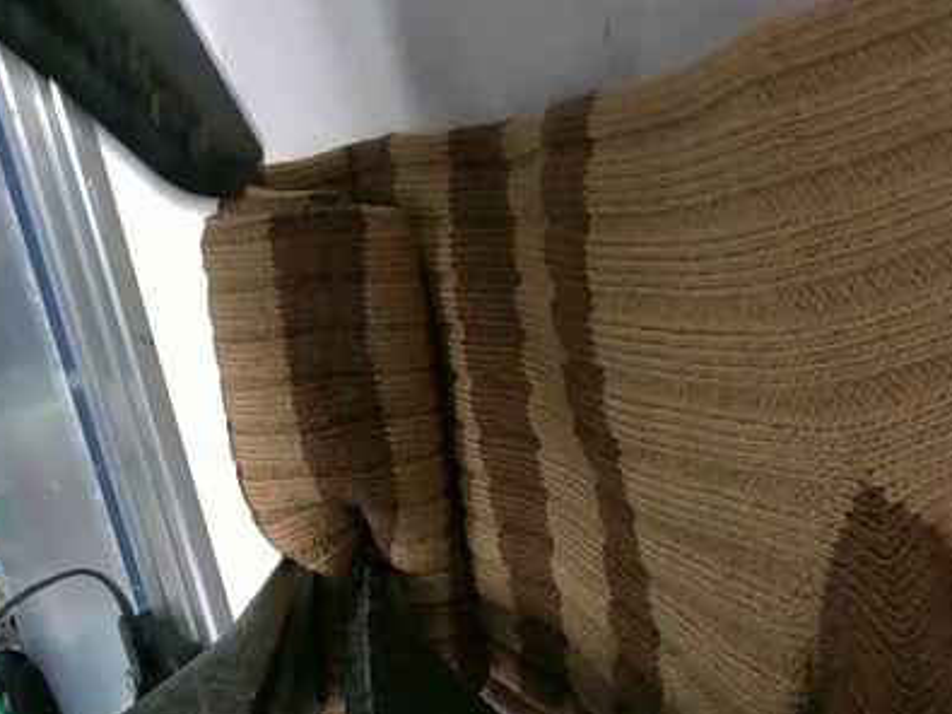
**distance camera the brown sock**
83 mm.

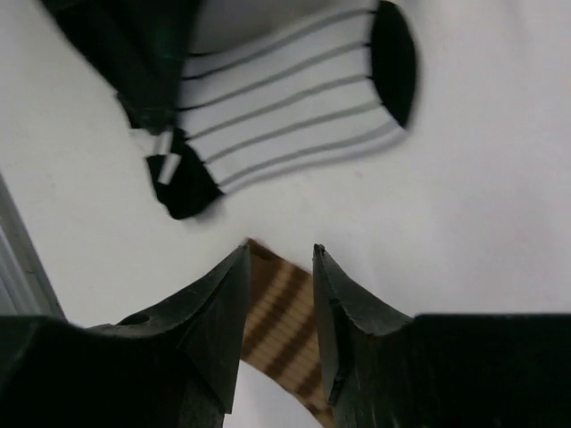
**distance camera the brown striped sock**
235 mm.

